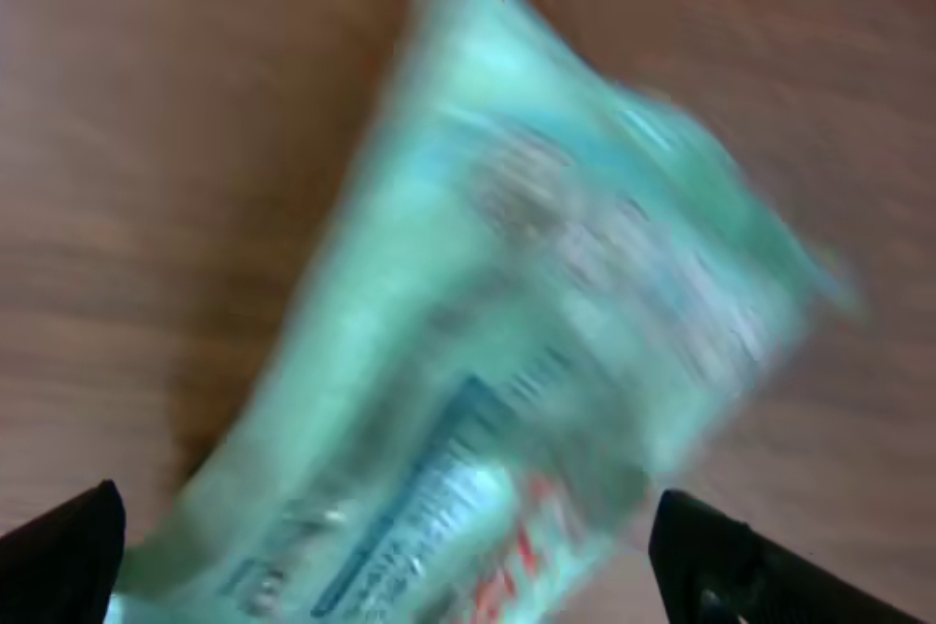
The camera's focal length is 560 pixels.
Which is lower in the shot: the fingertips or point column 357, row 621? point column 357, row 621
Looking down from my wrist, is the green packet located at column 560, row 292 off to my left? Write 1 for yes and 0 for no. 0
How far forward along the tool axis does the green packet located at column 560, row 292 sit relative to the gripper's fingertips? around 0.8 in
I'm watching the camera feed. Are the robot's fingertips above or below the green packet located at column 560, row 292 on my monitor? below
